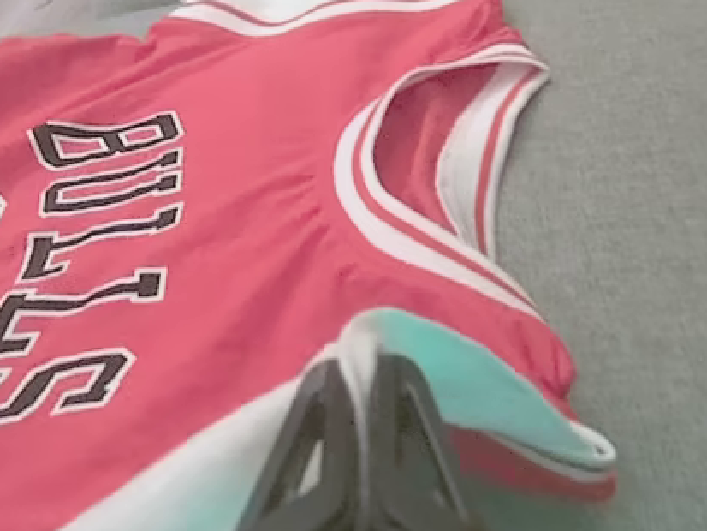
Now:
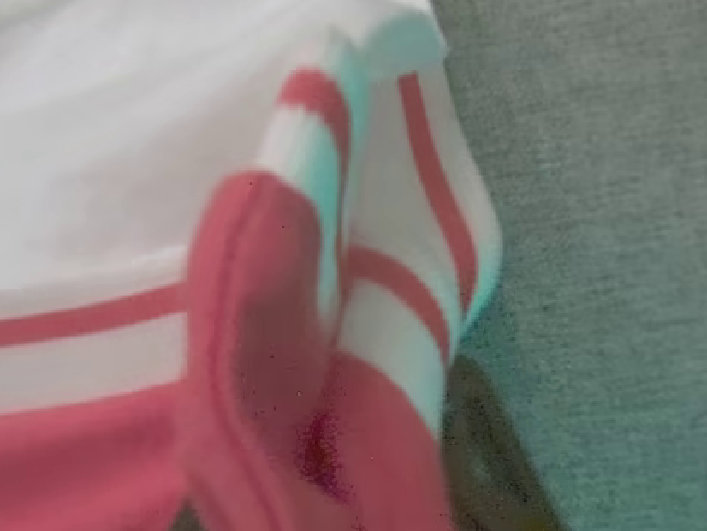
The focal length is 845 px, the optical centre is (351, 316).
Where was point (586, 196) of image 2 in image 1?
out of view
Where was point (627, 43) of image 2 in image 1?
out of view
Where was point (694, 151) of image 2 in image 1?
out of view
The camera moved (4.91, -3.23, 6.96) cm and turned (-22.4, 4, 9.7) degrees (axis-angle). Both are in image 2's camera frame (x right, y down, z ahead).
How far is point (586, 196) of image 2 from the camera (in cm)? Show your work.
In image 1: out of view, so can't triangulate
Depth by eye ≈ 13.8 cm
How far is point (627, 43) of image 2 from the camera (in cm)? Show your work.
In image 1: out of view, so can't triangulate
Depth by eye ≈ 14.3 cm
